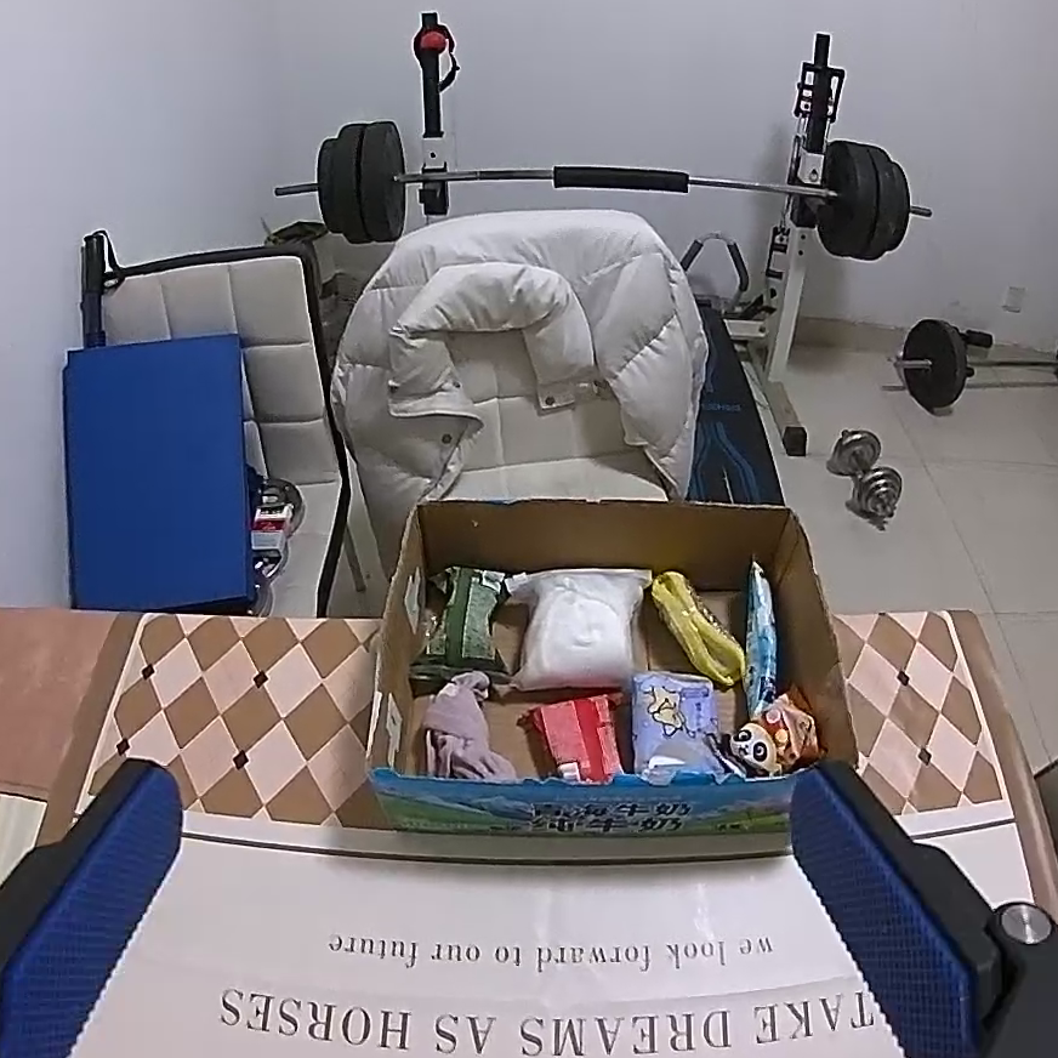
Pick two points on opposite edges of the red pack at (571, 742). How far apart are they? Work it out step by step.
Physical size: about 5.8 cm
Edges: (542, 746), (617, 736)
Size in the image = sqrt((617 - 542)^2 + (746 - 736)^2) = 76 px
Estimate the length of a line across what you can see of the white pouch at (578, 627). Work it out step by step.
Physical size: about 10.2 cm
Edges: (577, 569), (581, 688)
Size in the image = sqrt((581 - 577)^2 + (688 - 569)^2) = 119 px
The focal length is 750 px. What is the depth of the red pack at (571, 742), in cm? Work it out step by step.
Depth = focal length * physical size / size in the image = 750 * 5.8 / 76 = 57.2 cm
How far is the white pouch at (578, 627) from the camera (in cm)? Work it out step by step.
Depth = focal length * physical size / size in the image = 750 * 10.2 / 119 = 64.3 cm
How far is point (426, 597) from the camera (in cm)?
67.5
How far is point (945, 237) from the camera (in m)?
1.96
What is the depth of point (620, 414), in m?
1.18
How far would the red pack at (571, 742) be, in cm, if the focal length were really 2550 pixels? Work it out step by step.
Depth = focal length * physical size / size in the image = 2550 * 5.8 / 76 = 194.6 cm
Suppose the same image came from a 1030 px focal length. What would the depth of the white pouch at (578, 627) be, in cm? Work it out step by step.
Depth = focal length * physical size / size in the image = 1030 * 10.2 / 119 = 88.3 cm
